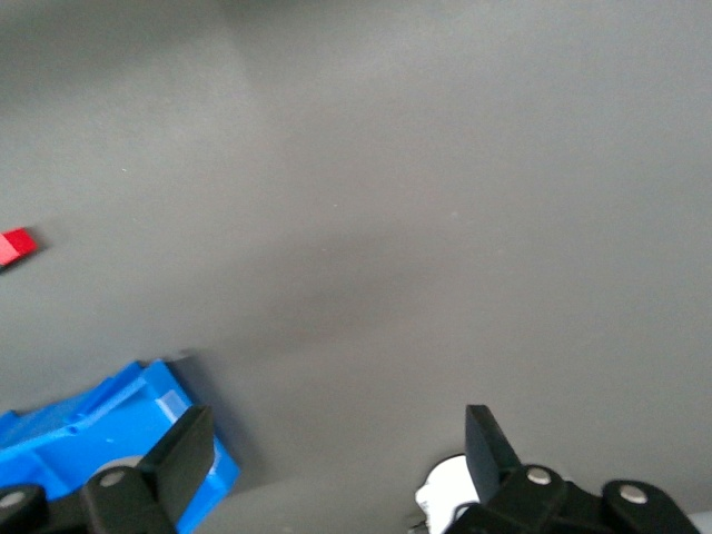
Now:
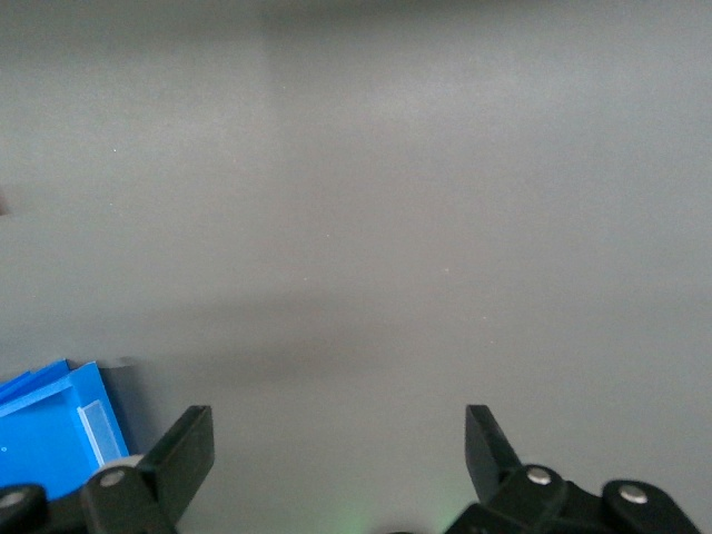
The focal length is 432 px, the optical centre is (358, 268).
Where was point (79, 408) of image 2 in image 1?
[157, 400]
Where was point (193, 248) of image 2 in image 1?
[216, 243]
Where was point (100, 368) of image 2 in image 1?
[166, 363]
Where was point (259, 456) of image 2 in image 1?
[320, 411]
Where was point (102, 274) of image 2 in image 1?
[145, 282]
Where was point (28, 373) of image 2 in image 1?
[108, 378]
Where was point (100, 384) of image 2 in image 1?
[170, 376]
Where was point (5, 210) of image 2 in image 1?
[48, 245]
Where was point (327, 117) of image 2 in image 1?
[308, 92]
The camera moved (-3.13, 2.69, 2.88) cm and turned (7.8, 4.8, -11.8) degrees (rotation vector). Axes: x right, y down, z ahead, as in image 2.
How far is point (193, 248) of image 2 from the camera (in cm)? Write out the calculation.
Match in image 1: (216, 243)
Lens distortion: small
Corrected for the turn = (216, 243) rotated by (-7.8, -4.8, 11.8) degrees = (178, 268)
Parallax in y = 268 - 248 = 20 px
Pixels from centre = 268 - 268 = 0 px
Depth = (focal length × move down - pixels from centre × move ahead) / parallax = (432 × 2.69 - 0 × 2.88) / 20 = (1162.08 - 0) / 20 = 1162.08 / 20 = 58.1 cm
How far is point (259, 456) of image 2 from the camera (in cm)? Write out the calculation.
Match in image 1: (320, 411)
Lens distortion: small
Corrected for the turn = (320, 411) rotated by (-7.8, -4.8, 11.8) degrees = (243, 466)
Parallax in x = 243 - 259 = -16 px
Pixels from centre = 243 - 358 = -115 px
Depth = (focal length × move right - pixels from centre × move ahead) / parallax = (432 × (-3.13) - (-115) × 2.88) / (-16) = (-1352.16 - (-331.2)) / (-16) = -1020.96 / (-16) = 63.8 cm
